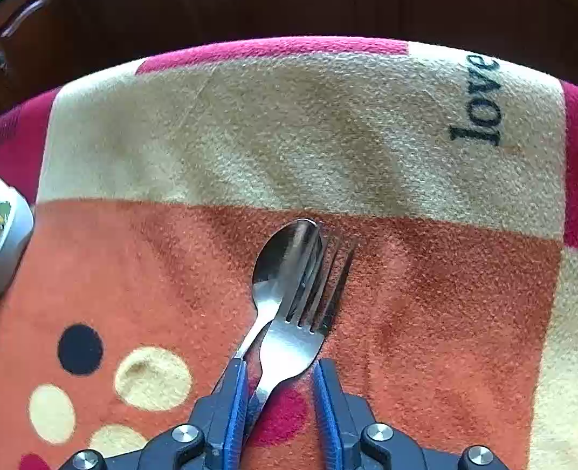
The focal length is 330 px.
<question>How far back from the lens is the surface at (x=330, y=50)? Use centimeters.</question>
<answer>The distance from the camera to the surface at (x=330, y=50) is 14.8cm.</answer>
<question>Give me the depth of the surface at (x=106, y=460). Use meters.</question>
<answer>The surface at (x=106, y=460) appears at a camera distance of 0.060m.</answer>
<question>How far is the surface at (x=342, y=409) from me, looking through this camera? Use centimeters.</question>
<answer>The surface at (x=342, y=409) appears at a camera distance of 8.4cm.</answer>
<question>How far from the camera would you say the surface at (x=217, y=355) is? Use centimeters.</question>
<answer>The distance from the camera to the surface at (x=217, y=355) is 12.9cm.</answer>
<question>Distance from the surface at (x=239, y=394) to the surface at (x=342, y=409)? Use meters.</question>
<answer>A straight line from the surface at (x=342, y=409) to the surface at (x=239, y=394) would be 0.032m long.</answer>
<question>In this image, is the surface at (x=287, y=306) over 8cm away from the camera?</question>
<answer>yep</answer>
